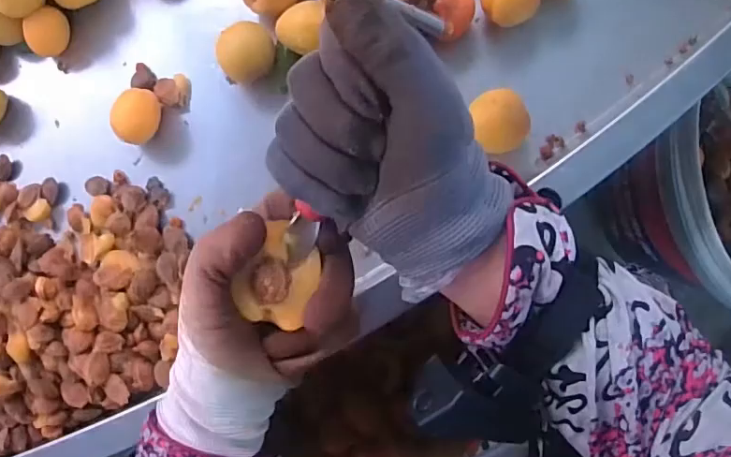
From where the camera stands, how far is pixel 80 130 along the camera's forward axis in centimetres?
41.8

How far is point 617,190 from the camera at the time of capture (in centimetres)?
65.6

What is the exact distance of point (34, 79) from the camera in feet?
1.39

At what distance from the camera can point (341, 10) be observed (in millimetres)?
187

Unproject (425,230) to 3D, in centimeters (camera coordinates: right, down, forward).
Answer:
(2.5, 0.1, 23.9)

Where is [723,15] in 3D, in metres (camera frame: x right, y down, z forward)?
(0.312, -0.157, 0.391)

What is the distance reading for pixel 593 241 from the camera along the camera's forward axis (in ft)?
2.58

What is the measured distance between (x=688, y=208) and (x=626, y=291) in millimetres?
257

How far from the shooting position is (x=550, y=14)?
1.359 ft

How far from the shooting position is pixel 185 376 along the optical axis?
0.28 meters

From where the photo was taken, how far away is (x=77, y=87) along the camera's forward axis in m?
0.42

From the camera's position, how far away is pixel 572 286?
248 millimetres

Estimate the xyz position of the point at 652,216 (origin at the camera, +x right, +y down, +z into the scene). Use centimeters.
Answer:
(31.5, -0.1, 57.3)
